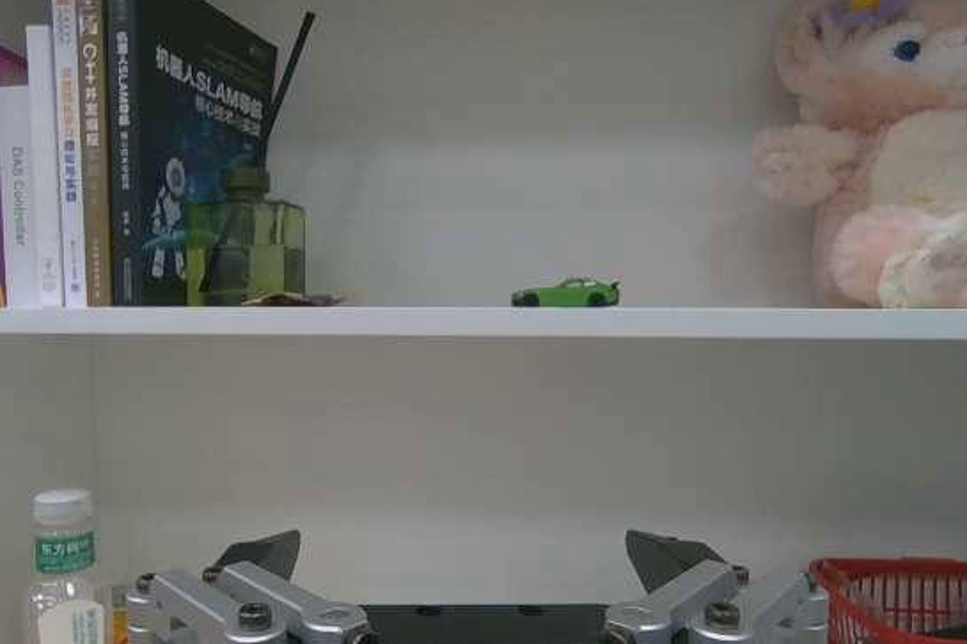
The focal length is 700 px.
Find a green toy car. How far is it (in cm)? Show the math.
Pixel: (565, 293)
Endpoints: (513, 293), (620, 293)
Size in pixels = 620 − 513 = 107 px
True size ≈ 8.0 cm
Depth = focal length × true size ÷ size in pixels = 700 × 8.0 ÷ 107 = 52.3 cm
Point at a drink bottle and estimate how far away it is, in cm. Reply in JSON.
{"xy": [68, 630], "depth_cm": 51.7}
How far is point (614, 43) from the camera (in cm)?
64.5
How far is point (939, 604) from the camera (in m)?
0.643
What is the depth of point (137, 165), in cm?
52.0
